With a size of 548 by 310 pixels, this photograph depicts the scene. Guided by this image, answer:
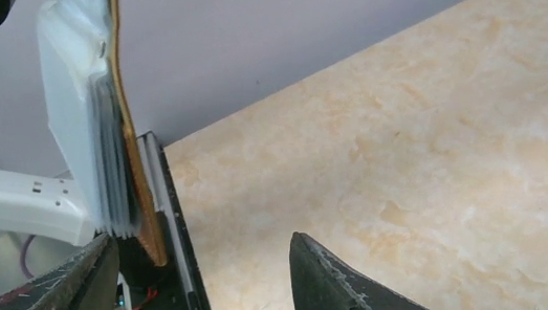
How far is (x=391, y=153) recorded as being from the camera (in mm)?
618

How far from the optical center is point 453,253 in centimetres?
49.5

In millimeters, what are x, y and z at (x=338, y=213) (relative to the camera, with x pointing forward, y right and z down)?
(573, 78, 73)

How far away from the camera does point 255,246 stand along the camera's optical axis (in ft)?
1.868

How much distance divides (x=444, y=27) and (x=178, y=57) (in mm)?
433

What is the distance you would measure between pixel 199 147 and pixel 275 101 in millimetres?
148

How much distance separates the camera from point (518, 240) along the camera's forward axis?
48.9cm

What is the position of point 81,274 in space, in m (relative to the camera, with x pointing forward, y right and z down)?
(0.100, -0.045, 0.028)

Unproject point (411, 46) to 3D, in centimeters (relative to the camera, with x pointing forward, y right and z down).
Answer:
(76.8, 21.6, -17.2)

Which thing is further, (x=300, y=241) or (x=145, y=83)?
(x=145, y=83)

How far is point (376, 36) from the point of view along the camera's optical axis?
858 millimetres

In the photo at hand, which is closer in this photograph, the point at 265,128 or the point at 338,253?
the point at 338,253

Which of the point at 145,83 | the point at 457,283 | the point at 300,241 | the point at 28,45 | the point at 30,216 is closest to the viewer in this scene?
the point at 300,241

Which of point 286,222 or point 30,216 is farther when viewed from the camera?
point 286,222

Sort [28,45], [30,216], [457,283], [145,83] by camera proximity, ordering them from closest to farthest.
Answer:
[30,216] < [457,283] < [28,45] < [145,83]

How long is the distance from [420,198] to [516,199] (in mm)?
95

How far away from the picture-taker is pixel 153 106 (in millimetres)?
784

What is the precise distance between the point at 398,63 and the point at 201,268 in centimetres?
44.4

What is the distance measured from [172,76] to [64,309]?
2.319ft

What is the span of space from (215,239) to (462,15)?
21.44 inches

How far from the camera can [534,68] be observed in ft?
2.156

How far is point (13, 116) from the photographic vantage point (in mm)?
699

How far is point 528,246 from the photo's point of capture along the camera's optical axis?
48.1 centimetres
